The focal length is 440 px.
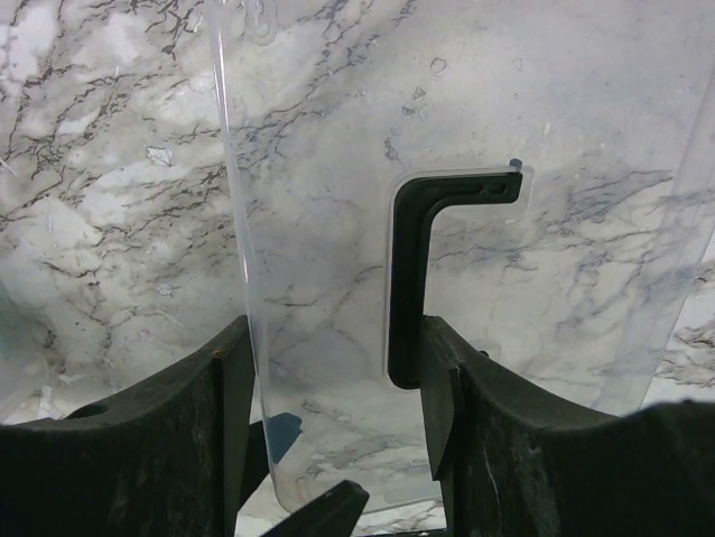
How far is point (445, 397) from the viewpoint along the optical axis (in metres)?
0.10

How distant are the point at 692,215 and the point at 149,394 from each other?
20.4cm

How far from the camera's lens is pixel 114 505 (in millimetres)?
60

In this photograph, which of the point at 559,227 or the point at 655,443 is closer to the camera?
the point at 655,443

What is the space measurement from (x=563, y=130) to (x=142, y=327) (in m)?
0.22

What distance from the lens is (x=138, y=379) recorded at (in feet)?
0.83

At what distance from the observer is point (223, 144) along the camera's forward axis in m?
0.18

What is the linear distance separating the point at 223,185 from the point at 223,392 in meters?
0.12

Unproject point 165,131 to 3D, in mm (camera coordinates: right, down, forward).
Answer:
(-80, -57, 184)

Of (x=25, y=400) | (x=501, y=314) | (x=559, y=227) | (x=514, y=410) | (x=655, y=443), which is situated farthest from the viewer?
(x=25, y=400)

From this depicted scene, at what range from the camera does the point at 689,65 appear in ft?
0.50

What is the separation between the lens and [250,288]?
0.709 ft

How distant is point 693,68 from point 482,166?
0.255 ft

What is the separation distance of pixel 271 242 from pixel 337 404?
0.10 m

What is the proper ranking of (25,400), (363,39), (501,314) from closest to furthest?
(363,39)
(501,314)
(25,400)

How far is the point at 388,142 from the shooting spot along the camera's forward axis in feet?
0.58

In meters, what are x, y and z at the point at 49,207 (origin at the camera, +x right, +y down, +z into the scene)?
(-0.145, -0.029, 0.207)

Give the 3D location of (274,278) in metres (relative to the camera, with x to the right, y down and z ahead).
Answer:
(-0.040, 0.005, 0.212)

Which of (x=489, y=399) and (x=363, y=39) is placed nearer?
(x=489, y=399)

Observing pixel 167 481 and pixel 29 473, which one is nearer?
pixel 29 473

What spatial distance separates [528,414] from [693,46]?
157 mm

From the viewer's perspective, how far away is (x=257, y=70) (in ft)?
0.55

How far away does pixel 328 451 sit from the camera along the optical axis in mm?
265
